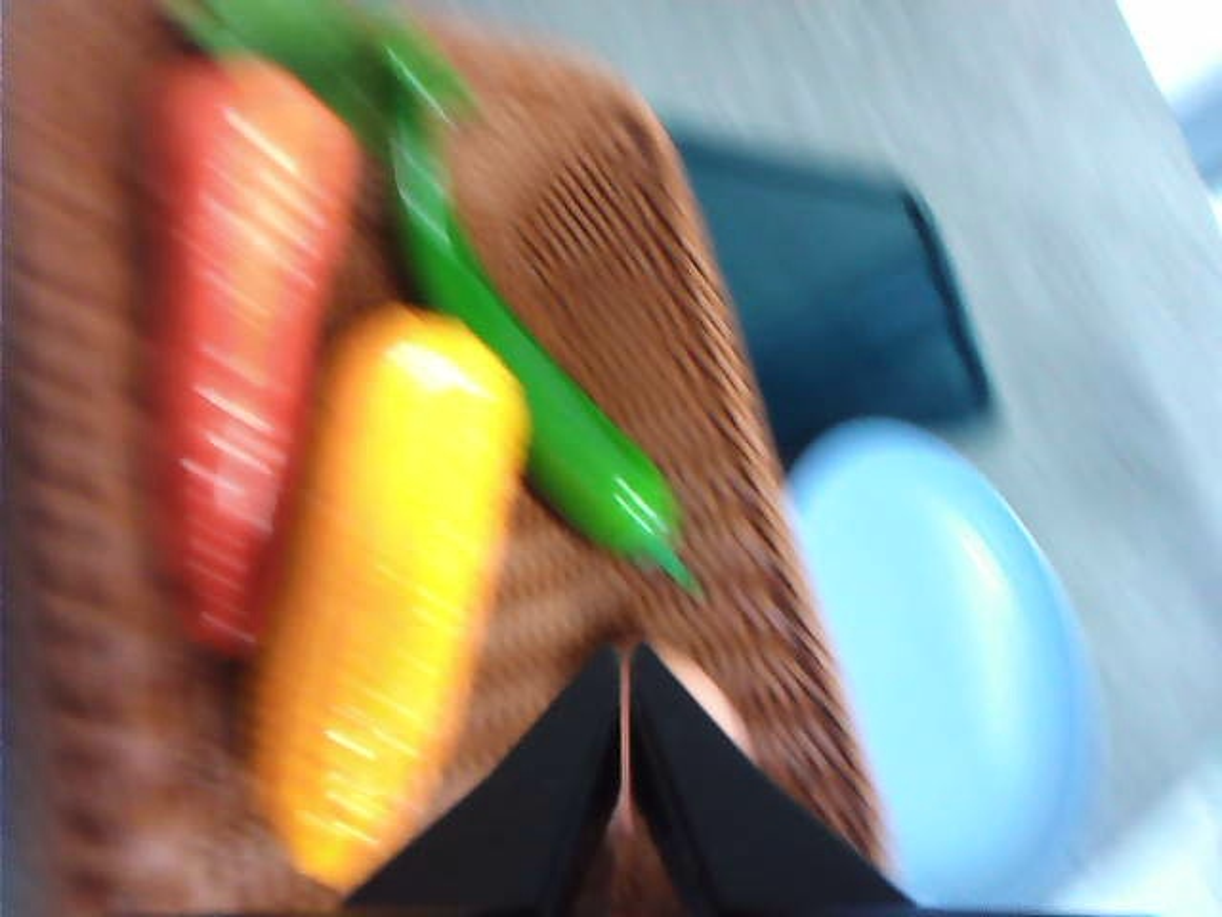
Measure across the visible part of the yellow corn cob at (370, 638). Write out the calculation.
True size ≈ 13.6 cm
Edge pixels: (315, 877), (446, 319)
Size in pixels = √((446 - 315)² + (877 - 319)²) = 573 px
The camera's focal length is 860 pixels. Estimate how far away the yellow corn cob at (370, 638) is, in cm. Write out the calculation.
Depth = focal length · true size / size in pixels = 860 · 13.6 / 573 = 20.4 cm
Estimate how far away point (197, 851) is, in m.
0.194
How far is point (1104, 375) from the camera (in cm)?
60.1
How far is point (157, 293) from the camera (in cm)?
21.1
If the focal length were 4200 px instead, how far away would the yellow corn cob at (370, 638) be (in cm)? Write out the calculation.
Depth = focal length · true size / size in pixels = 4200 · 13.6 / 573 = 99.7 cm
